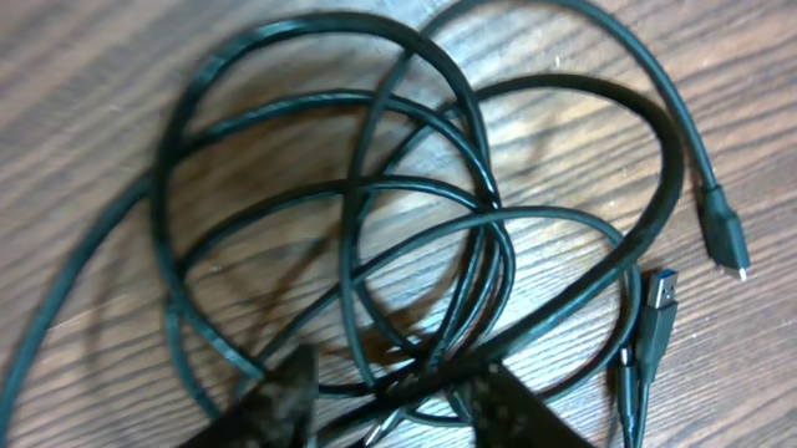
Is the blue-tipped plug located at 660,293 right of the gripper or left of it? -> Right
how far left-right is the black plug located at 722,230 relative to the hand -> Right: 12.4 cm
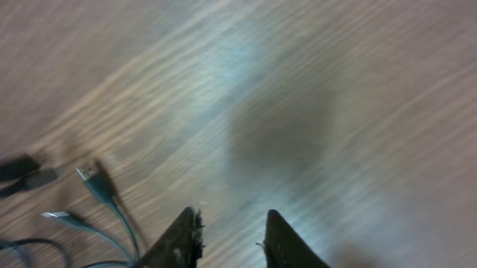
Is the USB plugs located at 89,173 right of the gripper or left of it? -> Left
